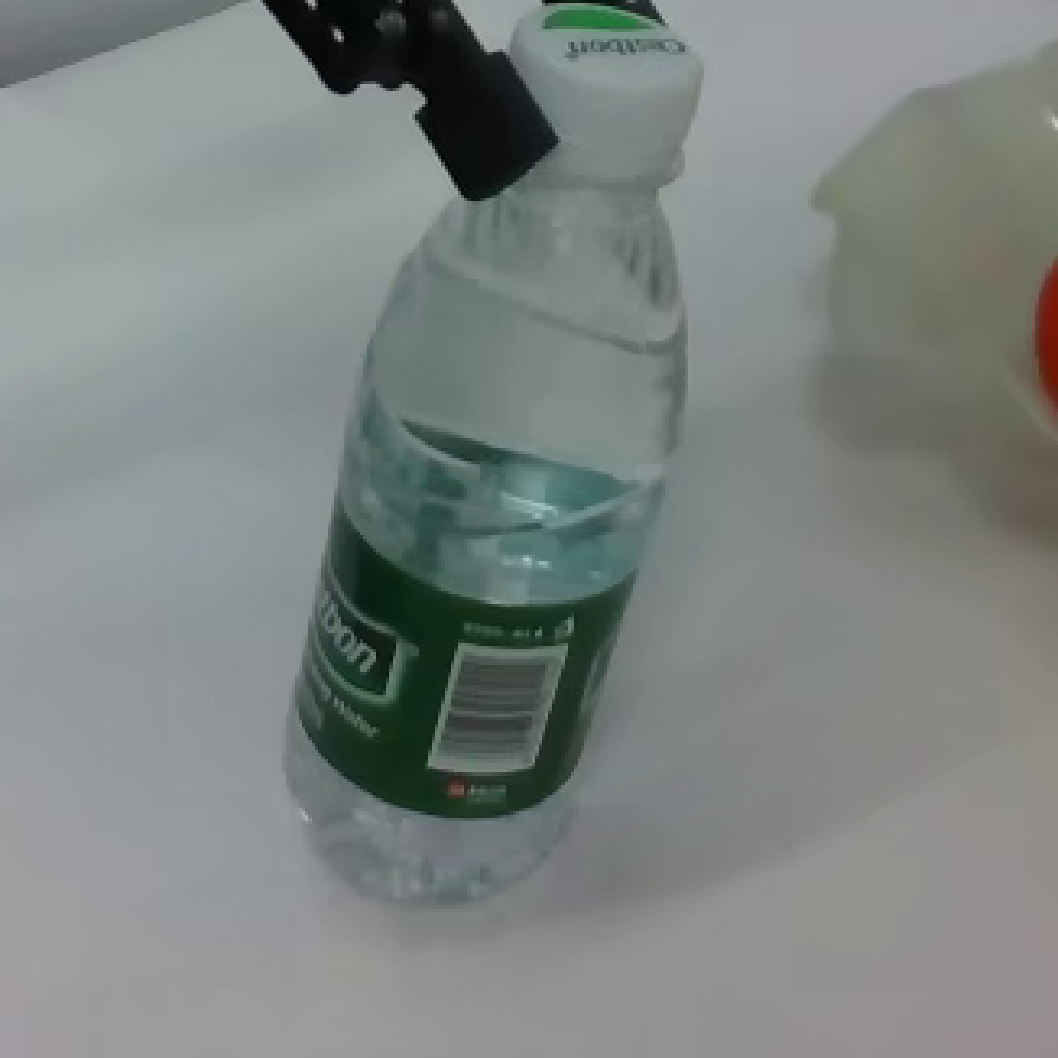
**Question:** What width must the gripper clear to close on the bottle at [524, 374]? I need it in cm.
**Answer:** 5.8

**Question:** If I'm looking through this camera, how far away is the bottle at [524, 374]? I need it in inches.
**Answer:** 13.6

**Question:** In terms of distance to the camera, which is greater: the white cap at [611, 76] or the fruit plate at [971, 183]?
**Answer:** fruit plate

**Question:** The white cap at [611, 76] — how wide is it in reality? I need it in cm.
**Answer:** 3.0

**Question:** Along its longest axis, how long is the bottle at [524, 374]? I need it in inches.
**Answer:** 7.2

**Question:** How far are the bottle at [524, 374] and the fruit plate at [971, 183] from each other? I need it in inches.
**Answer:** 9.3

